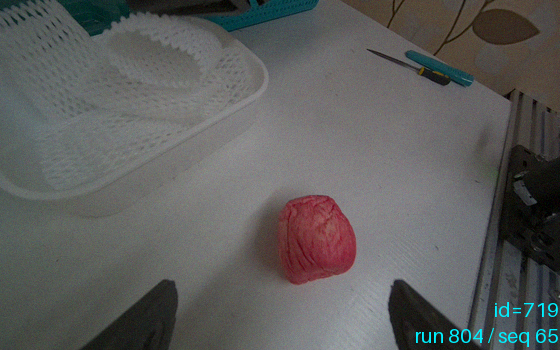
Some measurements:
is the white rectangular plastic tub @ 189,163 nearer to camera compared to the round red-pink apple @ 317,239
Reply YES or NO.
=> NO
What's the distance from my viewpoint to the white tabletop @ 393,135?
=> 13.0 inches
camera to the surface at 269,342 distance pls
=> 7.3 inches
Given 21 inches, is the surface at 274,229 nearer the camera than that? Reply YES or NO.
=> YES
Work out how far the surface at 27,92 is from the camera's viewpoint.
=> 7.7 inches
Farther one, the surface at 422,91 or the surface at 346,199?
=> the surface at 422,91
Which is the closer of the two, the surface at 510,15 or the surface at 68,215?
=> the surface at 68,215
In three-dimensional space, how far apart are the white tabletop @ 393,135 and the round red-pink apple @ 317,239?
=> 9.6 inches
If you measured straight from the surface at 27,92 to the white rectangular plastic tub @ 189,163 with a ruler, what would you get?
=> 5.8 inches
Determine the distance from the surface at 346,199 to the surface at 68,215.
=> 11.1 inches
